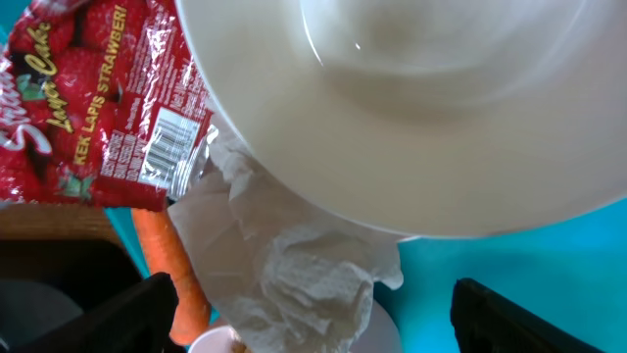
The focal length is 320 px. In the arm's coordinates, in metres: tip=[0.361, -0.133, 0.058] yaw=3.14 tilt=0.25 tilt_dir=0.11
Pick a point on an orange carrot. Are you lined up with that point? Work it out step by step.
Orange carrot: at (158, 235)
Spot straight below the gripper: (312, 286)
Offset right in the image ≈ -0.095 m
Offset up in the image ≈ -0.031 m, ignoring height (the point only appears above the landing spot because of the viewpoint)
Image right, in the arm's axes = (cos(yaw), sin(yaw)) = (cos(3.14), sin(3.14)) = (-1.000, 0.002)
Image up, in the arm's axes = (-sin(yaw), cos(yaw)) = (-0.002, -1.000)
Move = offset right × image right + offset up × image up = -0.095 × (-1.000, 0.002) + (-0.031) × (-0.002, -1.000) = (0.095, 0.031) m
Goal = tip + move = (0.361, -0.133) + (0.095, 0.031) = (0.456, -0.102) m
Length of the move = √(0.095² + 0.031²) = 0.100 m
Lined up (within 0.02 m)? 0.100 ≥ 0.02, so no
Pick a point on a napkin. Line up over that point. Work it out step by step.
Napkin: at (290, 264)
Spot straight below the gripper: (312, 286)
Offset right in the image ≈ -0.008 m
Offset up in the image ≈ 0.006 m
Image right, in the arm's axes = (cos(yaw), sin(yaw)) = (cos(3.14), sin(3.14)) = (-1.000, 0.002)
Image up, in the arm's axes = (-sin(yaw), cos(yaw)) = (-0.002, -1.000)
Move = offset right × image right + offset up × image up = -0.008 × (-1.000, 0.002) + 0.006 × (-0.002, -1.000) = (0.008, -0.006) m
Goal = tip + move = (0.361, -0.133) + (0.008, -0.006) = (0.369, -0.139) m
Length of the move = √(0.008² + (-0.006)²) = 0.010 m
Lined up before the move (within 0.02 m)? 0.010 < 0.02, so yes
